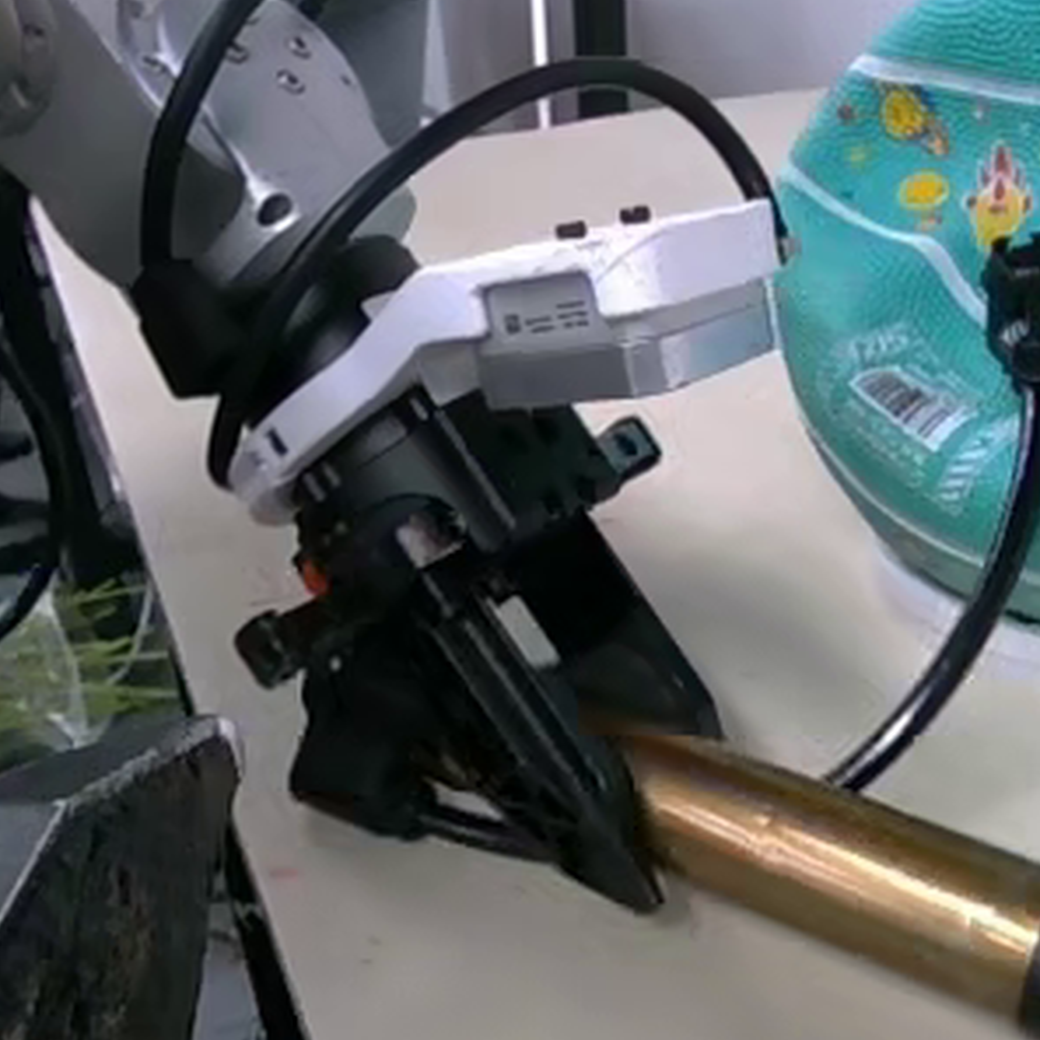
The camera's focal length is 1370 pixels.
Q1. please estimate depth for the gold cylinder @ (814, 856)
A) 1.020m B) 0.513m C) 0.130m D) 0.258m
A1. D

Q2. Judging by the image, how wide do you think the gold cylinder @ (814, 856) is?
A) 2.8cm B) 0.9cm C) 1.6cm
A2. A

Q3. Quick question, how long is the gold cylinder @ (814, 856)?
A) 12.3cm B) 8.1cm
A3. B

